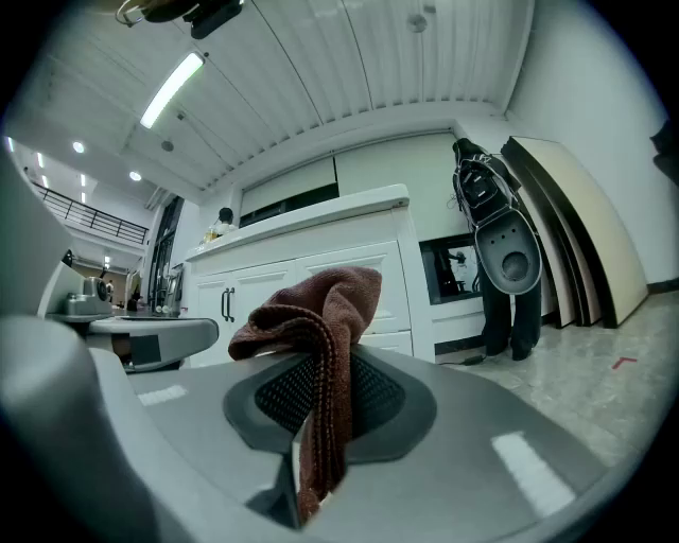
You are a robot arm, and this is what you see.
Operator: What is the depth value of the cloth located at (317, 340)? Use a full sentence.
Robot: The range from the camera to the cloth located at (317, 340) is 9.0 cm.
Operator: Which lies at the greater depth: the cabinet located at (278, 282) or the spot at pixel (331, 187)? Use a full sentence.
Robot: In this photo, of the cabinet located at (278, 282) and the spot at pixel (331, 187), the more distant one is the spot at pixel (331, 187).
Operator: Depth estimate for the spot at pixel (312, 373), please. Use a full sentence.
Robot: The spot at pixel (312, 373) has a depth from the camera of 8.7 cm.
Operator: How far does the camera sit from the spot at pixel (216, 348)? Use a full sentence.
Robot: The spot at pixel (216, 348) lies at roughly 50.8 cm from the camera.
Operator: Find out if the spot at pixel (405, 333) is farther than 70 cm from the camera
(yes/no)
Robot: no
Operator: Out of the spot at pixel (352, 382) and the spot at pixel (262, 213), which is closer in? Use a full sentence.
Robot: Out of the spot at pixel (352, 382) and the spot at pixel (262, 213), closest to the camera is the spot at pixel (352, 382).
Operator: Estimate, in the real 3D scene, the distance from the cloth located at (317, 340) to the cabinet located at (278, 282). Use a full sentence.
Robot: The real-world distance between the cloth located at (317, 340) and the cabinet located at (278, 282) is approximately 42.2 cm.
Operator: i need the depth for the spot at pixel (262, 192)
Use a full sentence.
Robot: In camera coordinates, the spot at pixel (262, 192) has a depth of 231.0 cm.
